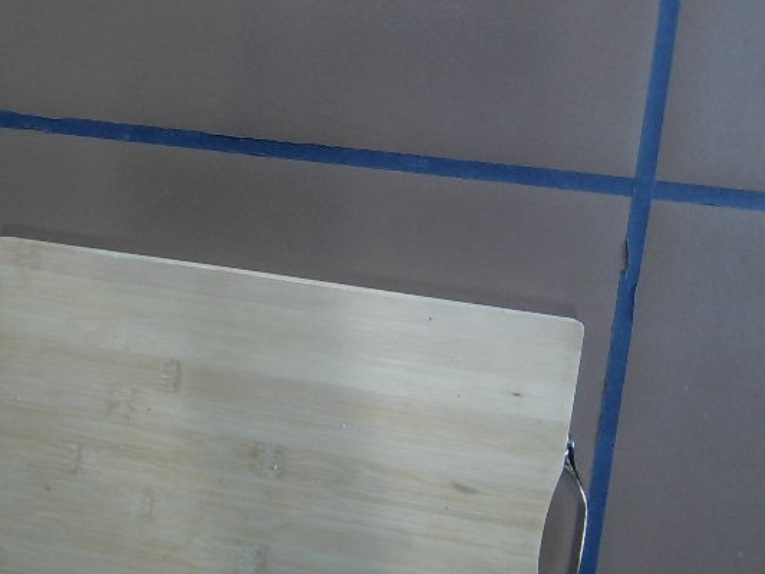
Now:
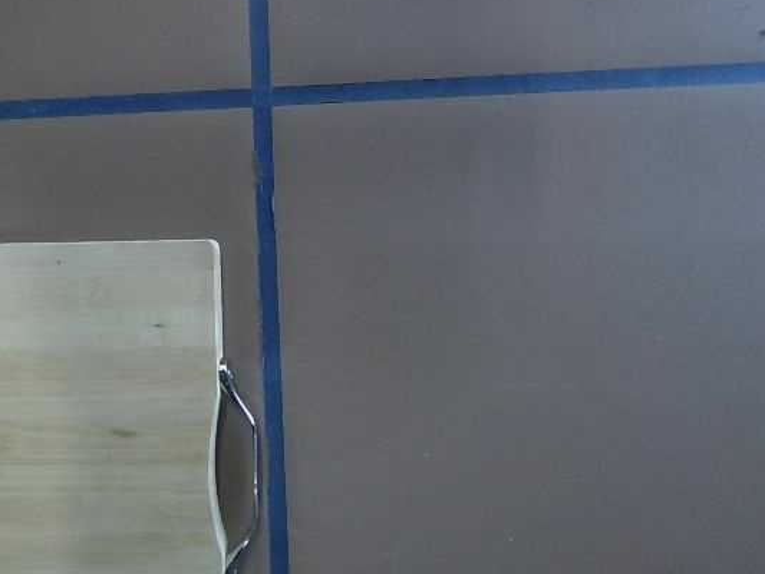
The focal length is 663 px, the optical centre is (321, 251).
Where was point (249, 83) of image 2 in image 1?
[632, 173]
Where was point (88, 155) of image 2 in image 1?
[462, 217]
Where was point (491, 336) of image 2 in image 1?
out of view
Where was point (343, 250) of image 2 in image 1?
[697, 349]
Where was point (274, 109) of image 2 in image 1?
[654, 202]
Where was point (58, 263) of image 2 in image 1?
[426, 318]
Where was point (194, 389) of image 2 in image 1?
[540, 460]
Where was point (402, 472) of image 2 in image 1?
[714, 567]
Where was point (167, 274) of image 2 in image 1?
[531, 347]
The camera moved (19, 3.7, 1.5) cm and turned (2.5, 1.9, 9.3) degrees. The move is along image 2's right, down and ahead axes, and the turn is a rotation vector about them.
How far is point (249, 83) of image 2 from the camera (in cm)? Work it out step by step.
Match in image 1: (632, 173)
Lens distortion: small
Without the rotation = (632, 173) rotated by (-2.5, -1.9, -9.3) degrees = (590, 157)
Disparity in x = 590 - 249 = 341 px
Pixels from centre = 590 - 321 = 269 px
Depth = (focal length * move right - pixels from centre * move ahead) / disparity = (663 * 19 - 269 * 1.5) / 341 = (12597 - 403.5) / 341 = 12193.5 / 341 = 35.8 cm
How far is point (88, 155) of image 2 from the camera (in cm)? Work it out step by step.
Match in image 1: (462, 217)
Lens distortion: small
Without the rotation = (462, 217) rotated by (-2.5, -1.9, -9.3) degrees = (434, 226)
Disparity in x = 434 - 88 = 346 px
Pixels from centre = 434 - 321 = 113 px
Depth = (focal length * move right - pixels from centre * move ahead) / disparity = (663 * 19 - 113 * 1.5) / 346 = (12597 - 169.5) / 346 = 12427.5 / 346 = 35.9 cm
